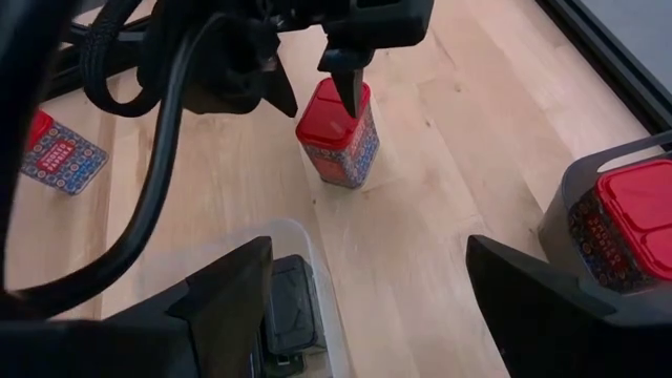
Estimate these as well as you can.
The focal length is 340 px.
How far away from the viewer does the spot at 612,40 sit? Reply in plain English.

315 mm or so.

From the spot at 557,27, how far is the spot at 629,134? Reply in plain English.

They're about 142 mm apart.

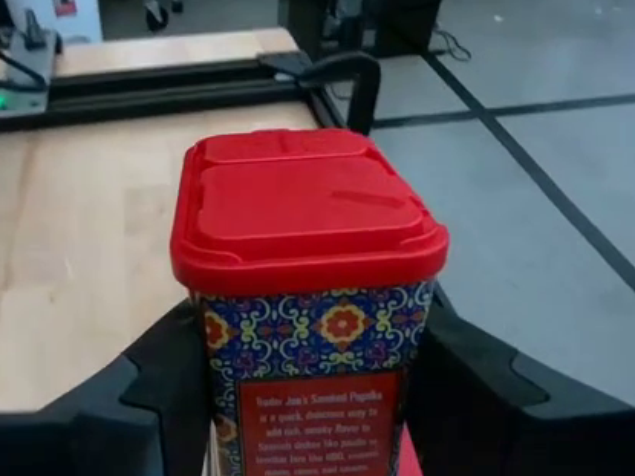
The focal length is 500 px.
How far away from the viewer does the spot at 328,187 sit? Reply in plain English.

93 mm or so.

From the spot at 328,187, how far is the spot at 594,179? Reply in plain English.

They're about 2093 mm apart.

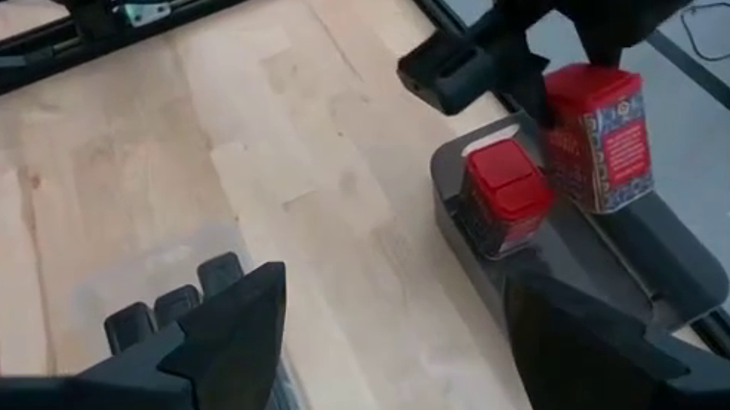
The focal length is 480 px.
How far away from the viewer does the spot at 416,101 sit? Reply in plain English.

519 mm or so.

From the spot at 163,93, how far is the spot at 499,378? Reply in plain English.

They're about 463 mm apart.

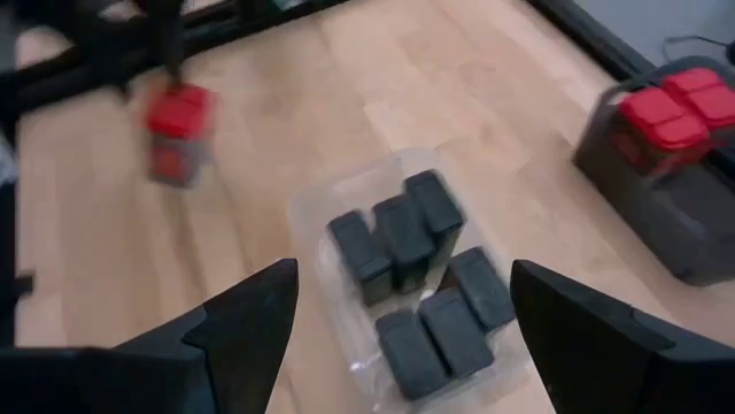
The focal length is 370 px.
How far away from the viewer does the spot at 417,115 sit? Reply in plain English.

457 mm or so.

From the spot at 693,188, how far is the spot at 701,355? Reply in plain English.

They're about 441 mm apart.

